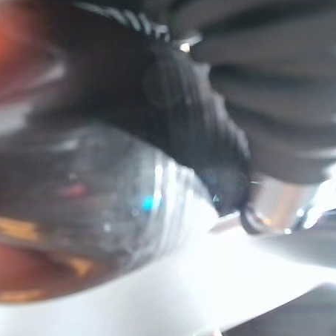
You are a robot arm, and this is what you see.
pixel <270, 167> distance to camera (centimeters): 7
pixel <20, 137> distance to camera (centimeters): 6
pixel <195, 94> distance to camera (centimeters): 8
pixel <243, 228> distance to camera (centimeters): 10
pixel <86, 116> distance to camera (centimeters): 7
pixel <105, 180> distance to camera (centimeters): 7
